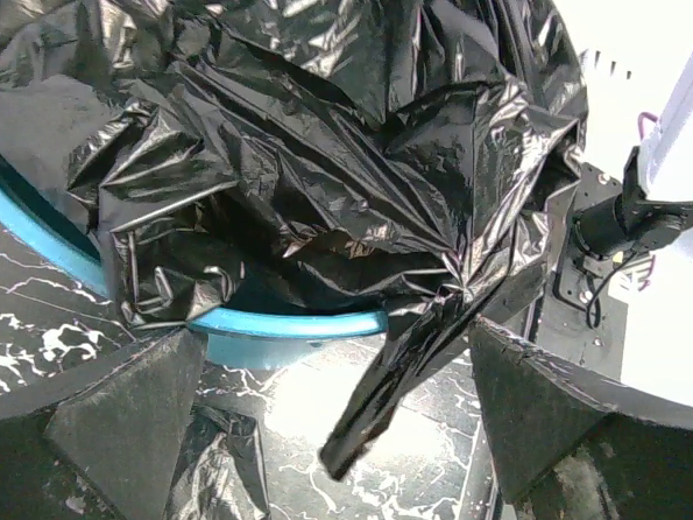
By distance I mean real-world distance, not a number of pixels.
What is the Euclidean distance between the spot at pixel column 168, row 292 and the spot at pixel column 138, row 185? Approx. 0.029 metres
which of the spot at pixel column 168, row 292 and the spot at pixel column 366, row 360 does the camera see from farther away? The spot at pixel column 366, row 360
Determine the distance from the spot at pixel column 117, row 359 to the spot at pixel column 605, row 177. Approx. 0.640 metres
